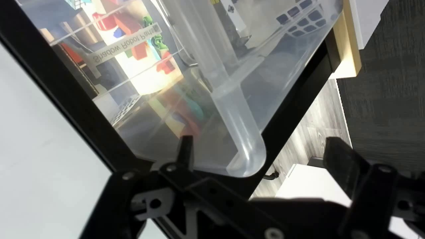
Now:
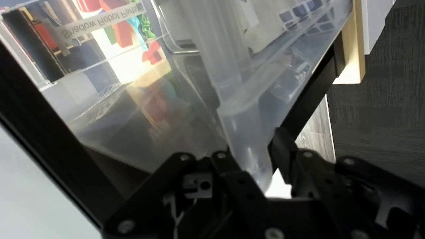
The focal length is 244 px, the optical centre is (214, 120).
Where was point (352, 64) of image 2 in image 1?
[347, 60]
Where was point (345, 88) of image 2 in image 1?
[357, 82]
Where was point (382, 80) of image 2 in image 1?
[394, 71]
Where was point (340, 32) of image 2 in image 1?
[332, 29]
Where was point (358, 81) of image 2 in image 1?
[355, 74]
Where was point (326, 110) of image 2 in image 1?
[339, 105]
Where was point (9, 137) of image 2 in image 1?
[75, 131]
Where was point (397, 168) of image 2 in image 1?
[418, 159]
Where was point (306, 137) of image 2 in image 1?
[322, 133]
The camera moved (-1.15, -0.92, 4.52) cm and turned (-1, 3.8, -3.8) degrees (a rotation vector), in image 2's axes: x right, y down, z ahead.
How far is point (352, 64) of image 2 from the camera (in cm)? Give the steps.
Match in image 1: (347, 60)
Lens distortion: small
Without the rotation = (347, 60) rotated by (1, -3.8, 3.8) degrees = (331, 66)
Shift in x = 331 - 352 = -21 px
Pixels from centre = 331 - 214 = 117 px
Depth = (focal length * move right - pixels from centre * move ahead) / shift = (244 * (-1.15) - 117 * 4.52) / (-21) = (-280.6 - 528.84) / (-21) = -809.44 / (-21) = 38.5 cm
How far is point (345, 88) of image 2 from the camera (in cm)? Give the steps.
Match in image 1: (357, 82)
Lens distortion: small
Without the rotation = (357, 82) rotated by (1, -3.8, 3.8) degrees = (339, 88)
Shift in x = 339 - 345 = -6 px, too small to triangulate
Estimated depth ≈ 135.2 cm
